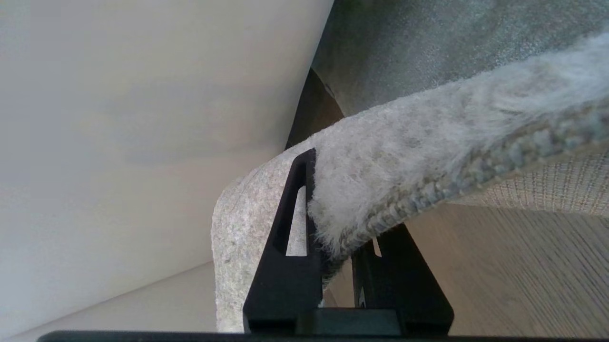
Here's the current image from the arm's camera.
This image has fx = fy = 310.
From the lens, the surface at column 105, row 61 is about 22.0 centimeters away.
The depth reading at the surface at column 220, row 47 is 25.4 centimeters.
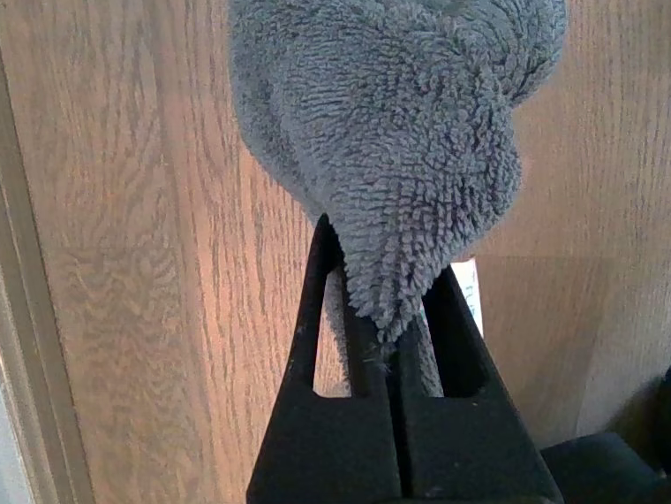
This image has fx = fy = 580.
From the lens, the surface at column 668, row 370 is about 53.6 centimeters away.
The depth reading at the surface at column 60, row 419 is 53.3 centimeters.
